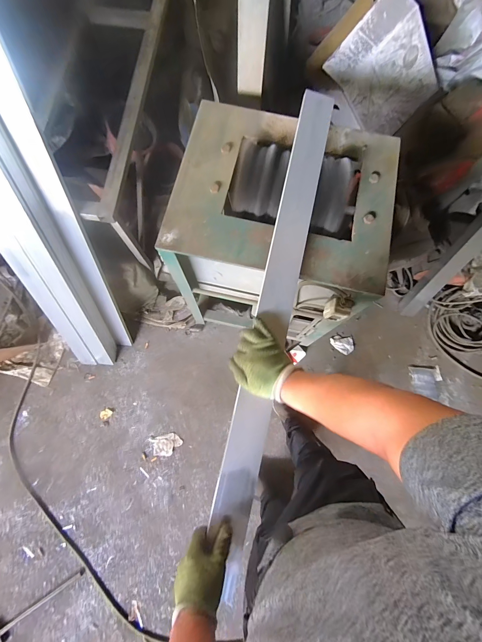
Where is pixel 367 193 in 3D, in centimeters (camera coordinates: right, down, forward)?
(35.0, -35.2, 77.5)

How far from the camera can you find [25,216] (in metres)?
0.791

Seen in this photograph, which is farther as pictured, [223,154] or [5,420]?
[5,420]

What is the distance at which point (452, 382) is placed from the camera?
1.441 metres

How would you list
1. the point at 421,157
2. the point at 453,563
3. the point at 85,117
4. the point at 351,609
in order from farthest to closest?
the point at 421,157 → the point at 85,117 → the point at 351,609 → the point at 453,563

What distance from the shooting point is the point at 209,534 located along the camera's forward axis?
0.577 m

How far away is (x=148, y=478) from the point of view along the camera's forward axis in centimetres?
129.1

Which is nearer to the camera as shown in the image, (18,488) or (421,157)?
(18,488)

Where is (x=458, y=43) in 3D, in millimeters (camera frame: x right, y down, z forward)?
(1091, -1391, 1406)

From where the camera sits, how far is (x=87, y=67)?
1.155 metres

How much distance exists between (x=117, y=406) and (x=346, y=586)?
1298mm

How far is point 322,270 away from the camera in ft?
2.336

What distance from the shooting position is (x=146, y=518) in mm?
1257

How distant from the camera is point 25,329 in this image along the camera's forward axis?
4.530 ft

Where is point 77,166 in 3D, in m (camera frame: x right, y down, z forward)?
(-0.740, -0.702, 1.274)

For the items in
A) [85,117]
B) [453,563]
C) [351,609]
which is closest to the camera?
[453,563]

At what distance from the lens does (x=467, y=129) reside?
48.17 inches

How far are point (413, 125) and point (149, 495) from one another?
2.176 meters

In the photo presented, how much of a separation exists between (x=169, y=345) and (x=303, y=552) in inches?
44.60

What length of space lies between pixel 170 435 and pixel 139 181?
111.1 centimetres

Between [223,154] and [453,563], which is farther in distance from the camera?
[223,154]

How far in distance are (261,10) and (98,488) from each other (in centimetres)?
179.4

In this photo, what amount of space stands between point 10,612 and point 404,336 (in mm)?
2153
